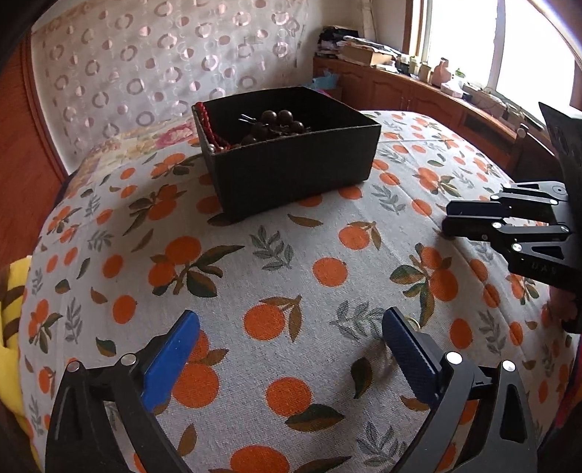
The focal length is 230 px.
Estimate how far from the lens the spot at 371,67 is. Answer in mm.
1233 mm
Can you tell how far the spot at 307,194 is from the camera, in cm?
17.1 cm
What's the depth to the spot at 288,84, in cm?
178.7 cm
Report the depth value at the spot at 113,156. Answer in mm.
784 mm
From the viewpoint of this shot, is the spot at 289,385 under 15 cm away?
yes
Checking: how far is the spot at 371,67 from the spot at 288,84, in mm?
837 mm
